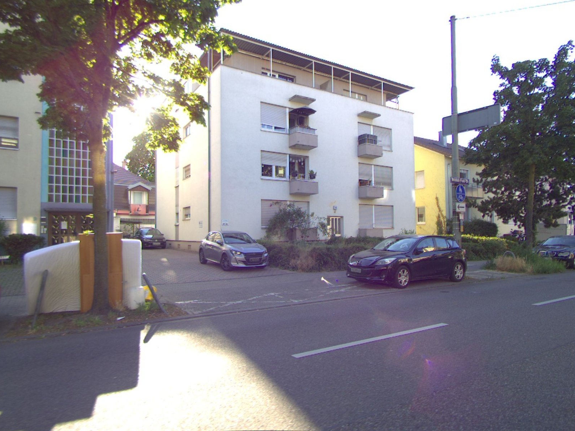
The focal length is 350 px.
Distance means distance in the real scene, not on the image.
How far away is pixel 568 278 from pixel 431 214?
2093cm

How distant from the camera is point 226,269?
43.3 feet

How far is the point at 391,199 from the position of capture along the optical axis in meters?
27.3

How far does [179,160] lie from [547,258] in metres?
21.9

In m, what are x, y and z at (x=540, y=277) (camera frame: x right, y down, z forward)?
(8.09, 1.92, 11.79)

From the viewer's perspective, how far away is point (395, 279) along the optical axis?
10.1 meters

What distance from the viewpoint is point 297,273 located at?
40.7 ft

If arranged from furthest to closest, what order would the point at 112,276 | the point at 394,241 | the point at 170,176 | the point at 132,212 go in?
the point at 132,212 > the point at 170,176 > the point at 394,241 > the point at 112,276

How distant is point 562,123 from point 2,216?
22.3 meters

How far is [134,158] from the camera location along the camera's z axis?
5232 cm

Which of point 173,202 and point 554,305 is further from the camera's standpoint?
point 173,202

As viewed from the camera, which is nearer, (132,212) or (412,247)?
(412,247)

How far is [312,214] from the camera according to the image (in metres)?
22.9

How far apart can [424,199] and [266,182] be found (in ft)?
57.7

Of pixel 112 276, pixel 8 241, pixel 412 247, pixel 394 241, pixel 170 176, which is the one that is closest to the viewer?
pixel 112 276

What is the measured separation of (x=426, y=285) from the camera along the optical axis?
10.4 metres

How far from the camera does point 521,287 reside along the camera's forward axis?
9.61 m

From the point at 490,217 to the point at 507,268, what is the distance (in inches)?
926

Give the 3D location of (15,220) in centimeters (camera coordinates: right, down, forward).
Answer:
(-1097, 20, 1369)

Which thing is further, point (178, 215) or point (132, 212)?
point (132, 212)

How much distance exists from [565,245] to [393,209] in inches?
473

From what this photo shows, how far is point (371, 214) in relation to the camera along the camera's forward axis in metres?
26.2

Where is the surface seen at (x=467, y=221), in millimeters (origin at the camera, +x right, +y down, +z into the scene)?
(14094, 447, 28615)
